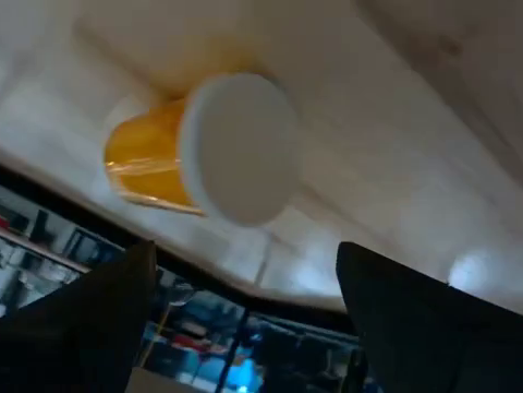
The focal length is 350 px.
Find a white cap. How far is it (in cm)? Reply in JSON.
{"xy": [236, 141], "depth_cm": 10.8}
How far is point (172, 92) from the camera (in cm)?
13.2
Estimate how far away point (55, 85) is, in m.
0.161
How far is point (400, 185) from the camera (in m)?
0.130
